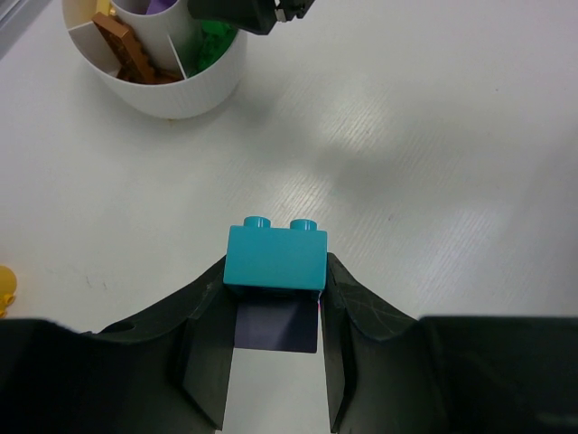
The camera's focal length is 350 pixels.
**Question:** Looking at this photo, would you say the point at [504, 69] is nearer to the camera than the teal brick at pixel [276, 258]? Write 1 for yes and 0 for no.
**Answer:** 0

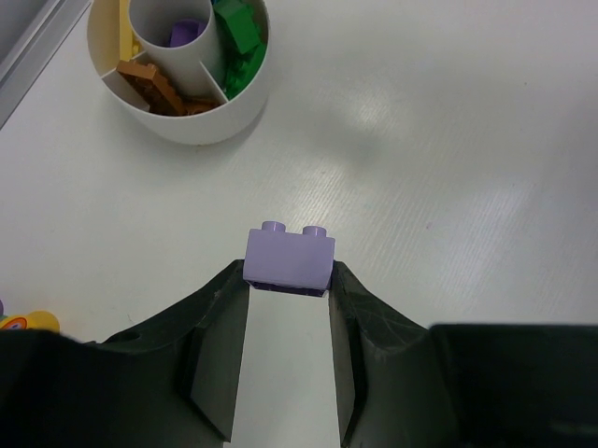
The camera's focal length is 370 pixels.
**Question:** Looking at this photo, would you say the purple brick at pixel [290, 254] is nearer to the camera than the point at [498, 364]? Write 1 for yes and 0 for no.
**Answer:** 0

